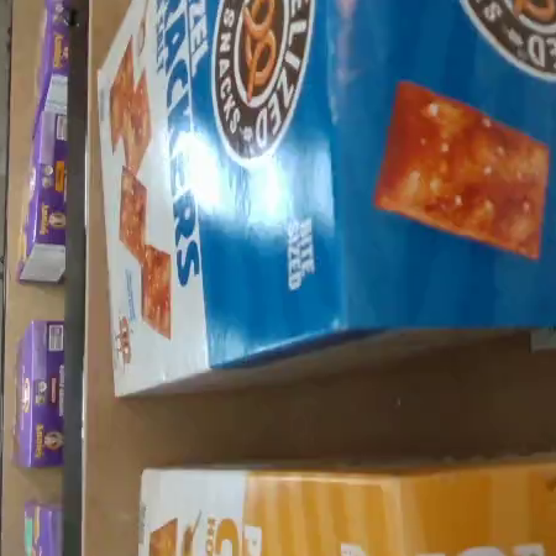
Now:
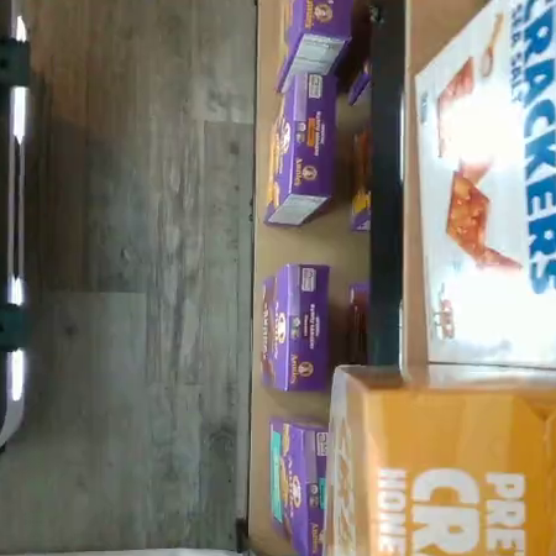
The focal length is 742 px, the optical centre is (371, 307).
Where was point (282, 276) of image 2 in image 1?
[27, 335]
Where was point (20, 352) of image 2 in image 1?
out of view
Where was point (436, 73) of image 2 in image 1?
[111, 63]
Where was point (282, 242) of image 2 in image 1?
[37, 303]
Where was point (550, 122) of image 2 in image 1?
[184, 84]
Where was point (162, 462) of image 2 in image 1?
out of view
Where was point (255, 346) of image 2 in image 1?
[5, 422]
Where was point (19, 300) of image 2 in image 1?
out of view
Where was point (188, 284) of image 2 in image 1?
out of view
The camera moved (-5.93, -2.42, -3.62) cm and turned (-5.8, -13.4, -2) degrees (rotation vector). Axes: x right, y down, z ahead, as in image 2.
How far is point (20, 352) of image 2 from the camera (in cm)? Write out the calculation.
In image 1: out of view, so can't triangulate
Depth: about 68.4 cm
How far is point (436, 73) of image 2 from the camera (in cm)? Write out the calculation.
In image 1: (111, 63)
Lens distortion: small
Corrected for the turn = (111, 63) rotated by (5.8, 13.4, 2) degrees = (298, -14)
Shift in x = 298 - 436 = -138 px
Pixels from centre = 298 - 371 = -73 px
Depth = (focal length * move right - pixels from centre * move ahead) / shift = (742 * (-5.93) - (-73) * (-3.62)) / (-138) = (-4400.06 - 264.26) / (-138) = -4664.32 / (-138) = 33.8 cm
